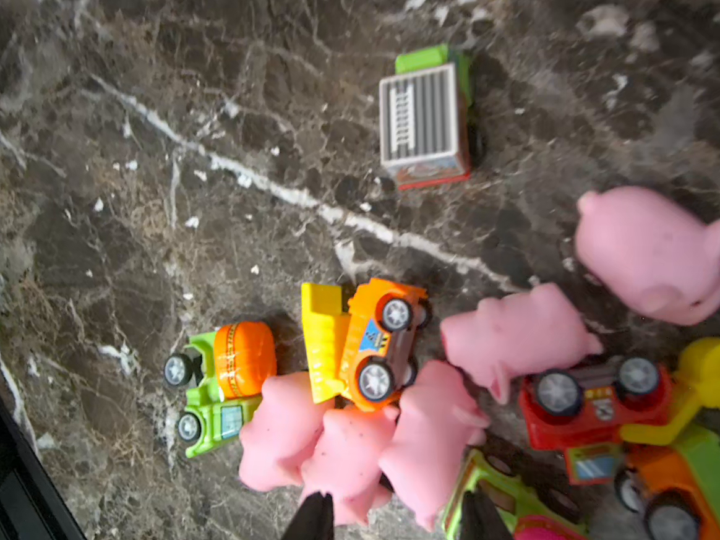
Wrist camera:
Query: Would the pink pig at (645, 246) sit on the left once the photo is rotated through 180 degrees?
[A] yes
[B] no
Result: A
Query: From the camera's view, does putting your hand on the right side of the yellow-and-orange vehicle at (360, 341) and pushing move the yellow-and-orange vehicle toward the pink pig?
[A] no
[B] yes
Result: A
